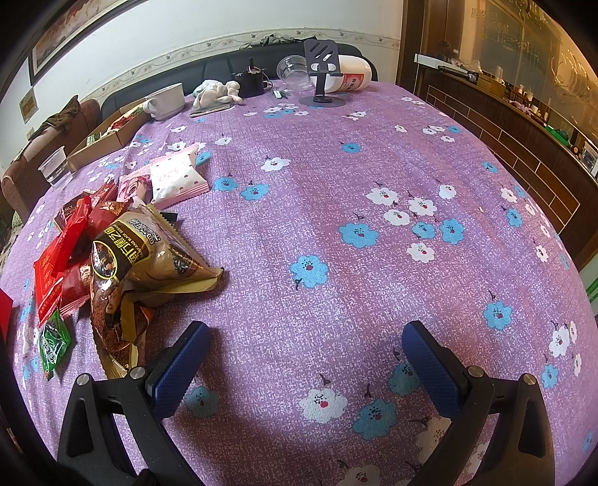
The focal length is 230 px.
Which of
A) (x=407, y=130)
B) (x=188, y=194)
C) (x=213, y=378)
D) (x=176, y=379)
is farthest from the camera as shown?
(x=407, y=130)

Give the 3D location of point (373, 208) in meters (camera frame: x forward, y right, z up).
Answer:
(0.165, 0.052, 0.037)

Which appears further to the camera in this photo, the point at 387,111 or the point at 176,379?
the point at 387,111

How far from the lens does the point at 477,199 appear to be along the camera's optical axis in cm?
16.9

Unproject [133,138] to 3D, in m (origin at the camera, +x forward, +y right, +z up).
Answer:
(0.271, -0.291, 0.202)

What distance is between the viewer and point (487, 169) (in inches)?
7.65

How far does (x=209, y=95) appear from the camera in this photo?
310 millimetres

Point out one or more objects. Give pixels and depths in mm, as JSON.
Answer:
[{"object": "gold-brown bag", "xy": [146, 262], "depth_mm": 95}]

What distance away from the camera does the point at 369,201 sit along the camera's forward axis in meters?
0.169

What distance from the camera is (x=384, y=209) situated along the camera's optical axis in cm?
16.5

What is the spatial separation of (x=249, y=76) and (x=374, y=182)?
1.213 feet

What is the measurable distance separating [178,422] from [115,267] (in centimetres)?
8.1

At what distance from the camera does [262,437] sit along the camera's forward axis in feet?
0.260

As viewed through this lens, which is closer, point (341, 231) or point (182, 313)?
point (182, 313)

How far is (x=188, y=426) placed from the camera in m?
0.079

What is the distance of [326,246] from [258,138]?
17.3 centimetres

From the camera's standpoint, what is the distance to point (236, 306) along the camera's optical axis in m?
0.120

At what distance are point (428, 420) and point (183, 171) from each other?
242 mm
